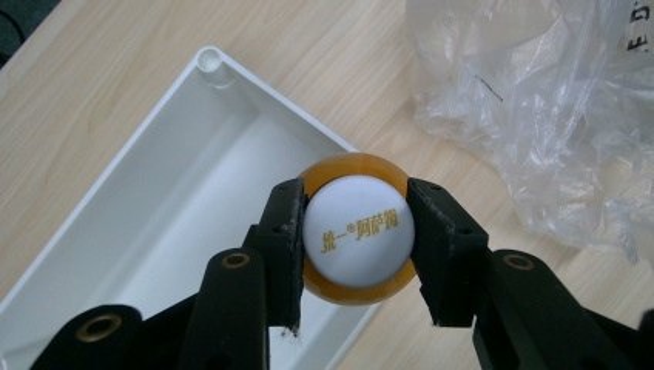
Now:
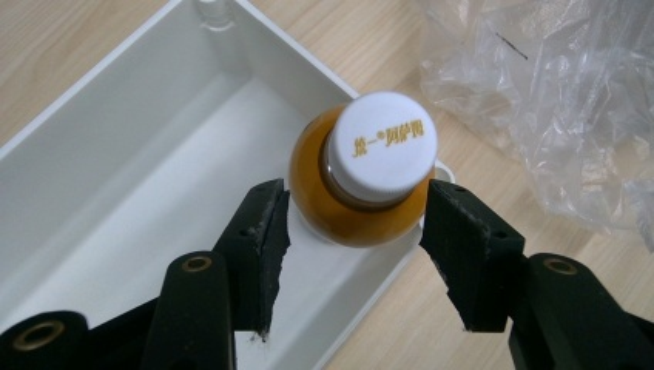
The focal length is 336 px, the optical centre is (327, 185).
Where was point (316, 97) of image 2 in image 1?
[318, 140]
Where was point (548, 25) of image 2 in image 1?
[519, 70]
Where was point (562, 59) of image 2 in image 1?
[536, 97]
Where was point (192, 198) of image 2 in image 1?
[222, 224]
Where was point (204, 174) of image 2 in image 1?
[230, 204]
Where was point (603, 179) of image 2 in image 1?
[590, 196]
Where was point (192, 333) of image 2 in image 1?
on the gripper
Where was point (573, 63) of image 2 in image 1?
[547, 100]
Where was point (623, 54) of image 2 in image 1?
[600, 85]
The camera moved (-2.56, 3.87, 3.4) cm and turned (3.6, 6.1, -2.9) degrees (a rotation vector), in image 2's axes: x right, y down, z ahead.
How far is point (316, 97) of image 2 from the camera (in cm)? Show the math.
Same point in image 1: (318, 140)
Lens distortion: small
Without the rotation = (318, 140) rotated by (-3.6, -6.1, 2.9) degrees = (284, 160)
Disparity in y = 160 - 97 = 63 px
Pixels from centre = 160 - 185 = -25 px
Depth = (focal length · move down - pixels from centre · move ahead) / disparity = (336 · 3.87 - (-25) · 3.4) / 63 = (1300.32 - (-85)) / 63 = 1385.32 / 63 = 22.0 cm
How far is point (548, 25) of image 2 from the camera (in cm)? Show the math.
Same point in image 1: (519, 70)
Lens distortion: small
Without the rotation = (519, 70) rotated by (-3.6, -6.1, 2.9) degrees = (476, 107)
Disparity in y = 107 - 25 = 82 px
Pixels from centre = 107 - 185 = -78 px
Depth = (focal length · move down - pixels from centre · move ahead) / disparity = (336 · 3.87 - (-78) · 3.4) / 82 = (1300.32 - (-265.2)) / 82 = 1565.52 / 82 = 19.1 cm
